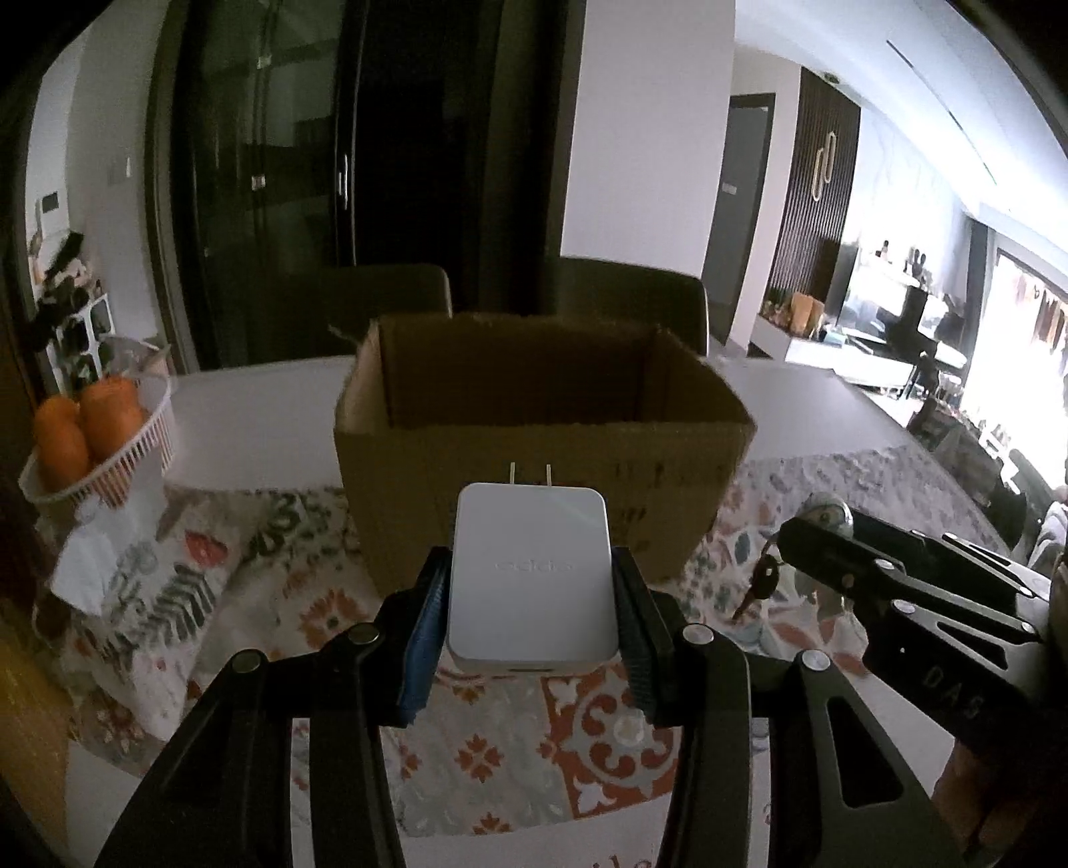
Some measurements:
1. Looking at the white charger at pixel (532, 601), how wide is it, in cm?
Roughly 4.3 cm
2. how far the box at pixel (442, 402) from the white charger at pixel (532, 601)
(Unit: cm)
Roughly 25.3 cm
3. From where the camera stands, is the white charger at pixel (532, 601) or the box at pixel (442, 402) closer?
The white charger
